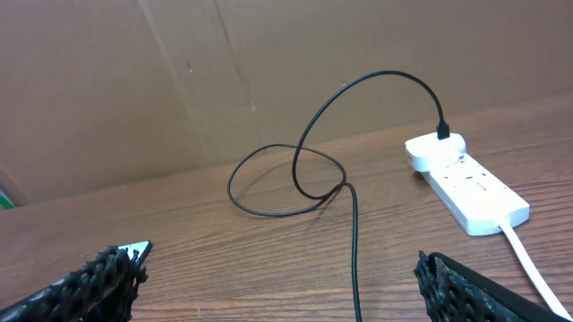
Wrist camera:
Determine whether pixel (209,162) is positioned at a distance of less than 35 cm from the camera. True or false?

false

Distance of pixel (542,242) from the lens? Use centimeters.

About 27.5 cm from the camera.

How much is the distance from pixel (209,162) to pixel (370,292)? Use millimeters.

Looks like 500 mm.

